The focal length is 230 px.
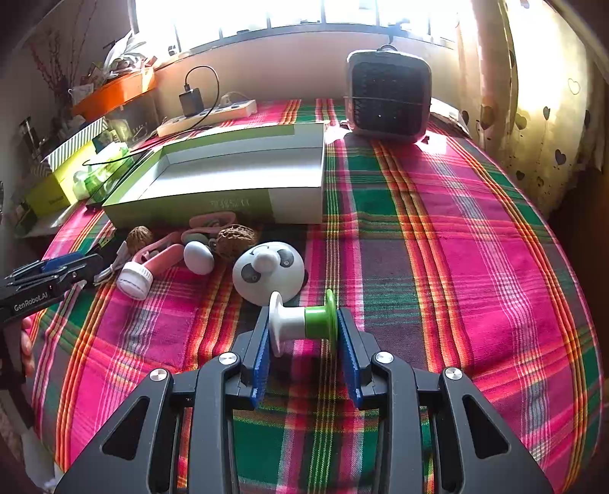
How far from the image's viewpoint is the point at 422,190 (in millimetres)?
206

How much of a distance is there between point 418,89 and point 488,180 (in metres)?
0.15

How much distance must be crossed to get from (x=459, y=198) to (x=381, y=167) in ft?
0.31

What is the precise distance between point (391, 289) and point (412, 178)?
0.14 meters

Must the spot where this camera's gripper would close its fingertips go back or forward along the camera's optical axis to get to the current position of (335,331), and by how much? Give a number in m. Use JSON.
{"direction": "back", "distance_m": 0.029}

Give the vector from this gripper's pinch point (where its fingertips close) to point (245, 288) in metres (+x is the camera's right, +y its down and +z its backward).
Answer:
(-0.035, -0.017, -0.006)

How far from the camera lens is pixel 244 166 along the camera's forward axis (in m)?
0.26

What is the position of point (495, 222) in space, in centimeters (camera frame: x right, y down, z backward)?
(19.1, -3.2, -17.2)

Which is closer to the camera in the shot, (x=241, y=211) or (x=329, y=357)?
(x=329, y=357)

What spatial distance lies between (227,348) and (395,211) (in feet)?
0.55

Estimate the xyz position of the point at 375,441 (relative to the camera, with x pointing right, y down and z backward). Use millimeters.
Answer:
(36, 92, -84)

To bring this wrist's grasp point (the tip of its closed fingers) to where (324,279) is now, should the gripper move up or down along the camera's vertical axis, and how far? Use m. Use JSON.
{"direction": "up", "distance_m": 0.021}

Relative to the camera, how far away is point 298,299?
0.14m

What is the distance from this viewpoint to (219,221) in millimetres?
176

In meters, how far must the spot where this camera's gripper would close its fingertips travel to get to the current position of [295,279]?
0.03

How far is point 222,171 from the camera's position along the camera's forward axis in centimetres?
25.7

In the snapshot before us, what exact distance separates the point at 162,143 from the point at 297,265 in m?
0.47

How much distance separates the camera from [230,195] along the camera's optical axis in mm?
168

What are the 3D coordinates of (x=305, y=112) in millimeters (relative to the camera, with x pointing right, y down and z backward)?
(5, -289, -411)

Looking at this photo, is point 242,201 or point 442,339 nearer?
point 442,339

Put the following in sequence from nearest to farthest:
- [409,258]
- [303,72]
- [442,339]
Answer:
[442,339]
[409,258]
[303,72]

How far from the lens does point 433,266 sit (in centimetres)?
14.8

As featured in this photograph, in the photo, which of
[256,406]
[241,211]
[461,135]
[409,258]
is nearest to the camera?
[256,406]

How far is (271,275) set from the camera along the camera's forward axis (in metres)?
0.14

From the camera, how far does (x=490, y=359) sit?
0.10 m

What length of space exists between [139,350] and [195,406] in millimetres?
108

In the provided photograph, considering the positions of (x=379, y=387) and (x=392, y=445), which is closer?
(x=392, y=445)
